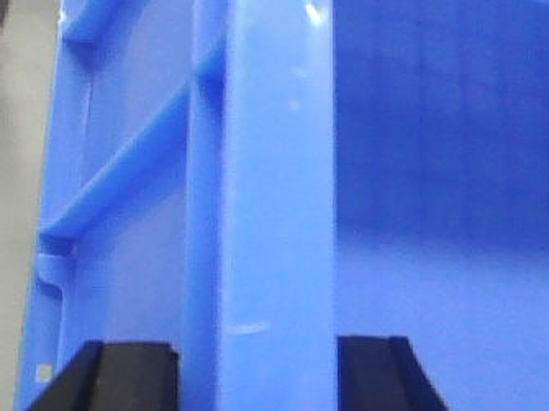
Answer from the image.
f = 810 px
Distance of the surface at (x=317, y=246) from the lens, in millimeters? 112
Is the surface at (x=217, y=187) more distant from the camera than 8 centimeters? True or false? True.
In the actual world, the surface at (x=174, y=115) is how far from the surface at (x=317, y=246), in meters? 0.036
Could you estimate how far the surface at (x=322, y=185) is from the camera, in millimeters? 115
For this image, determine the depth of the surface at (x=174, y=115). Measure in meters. 0.131
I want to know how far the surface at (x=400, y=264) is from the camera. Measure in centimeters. 30.3
